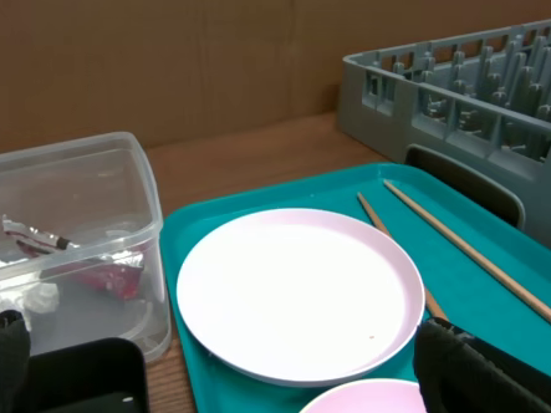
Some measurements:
gap between jaw tips and the pink bowl at <370, 394>? Tell me briefly. The Euclidean distance from the gripper fingertips to the pink bowl at <370, 394> is 15 cm.
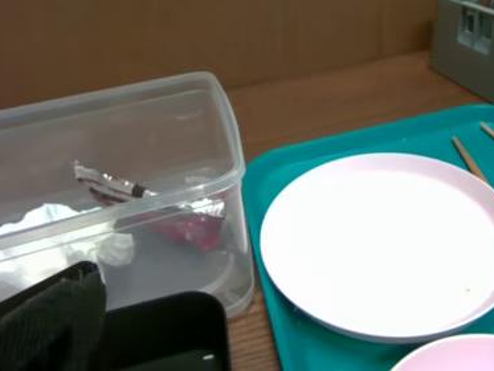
gap between jaw tips and the pink bowl at <465, 351>? Tell me briefly. The Euclidean distance from the gripper fingertips to the pink bowl at <465, 351> is 15 cm.
